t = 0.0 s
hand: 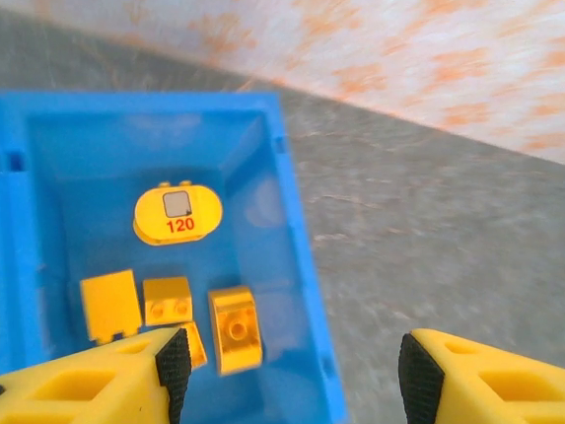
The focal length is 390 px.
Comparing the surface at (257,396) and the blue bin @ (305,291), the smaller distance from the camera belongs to the blue bin @ (305,291).
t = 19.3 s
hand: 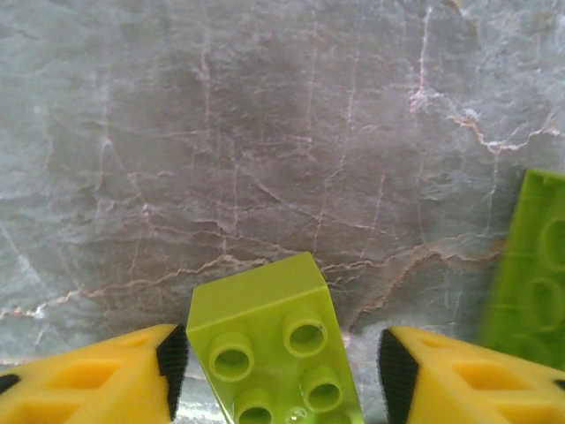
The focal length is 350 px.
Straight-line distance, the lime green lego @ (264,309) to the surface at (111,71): 6 centimetres.
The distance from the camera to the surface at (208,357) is 7 centimetres.
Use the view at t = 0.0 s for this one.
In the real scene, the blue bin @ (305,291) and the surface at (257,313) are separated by 9 centimetres, point to point.
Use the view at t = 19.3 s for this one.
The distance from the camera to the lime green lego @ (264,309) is 7 centimetres.
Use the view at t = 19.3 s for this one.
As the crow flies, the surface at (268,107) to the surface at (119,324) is 7 centimetres.
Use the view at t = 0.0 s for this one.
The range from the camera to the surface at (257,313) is 31 centimetres.
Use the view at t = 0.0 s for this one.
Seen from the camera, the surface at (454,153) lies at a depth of 47 centimetres.
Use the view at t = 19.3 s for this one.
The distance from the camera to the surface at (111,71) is 7 centimetres.
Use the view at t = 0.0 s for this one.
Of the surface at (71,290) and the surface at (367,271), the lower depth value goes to the surface at (71,290).
